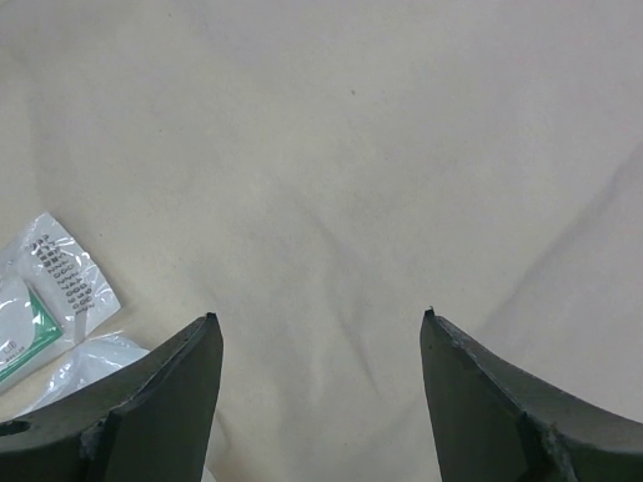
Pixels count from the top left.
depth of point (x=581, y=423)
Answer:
approximately 0.074 metres
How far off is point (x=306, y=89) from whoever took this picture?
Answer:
approximately 0.295 metres
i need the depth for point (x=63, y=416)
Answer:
approximately 0.079 metres
